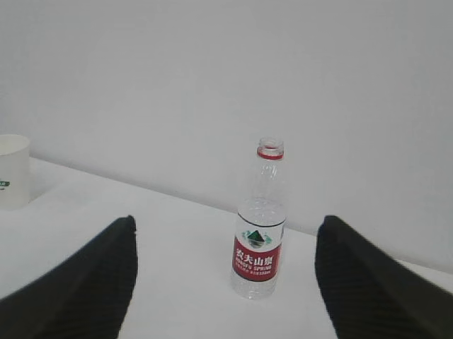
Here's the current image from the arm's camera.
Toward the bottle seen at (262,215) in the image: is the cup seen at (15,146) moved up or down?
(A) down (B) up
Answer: (A)
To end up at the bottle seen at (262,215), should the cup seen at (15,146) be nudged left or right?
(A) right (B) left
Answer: (A)
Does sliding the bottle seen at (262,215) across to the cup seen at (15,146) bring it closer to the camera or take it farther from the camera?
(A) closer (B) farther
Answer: (B)
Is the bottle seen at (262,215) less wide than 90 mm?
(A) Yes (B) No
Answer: (A)
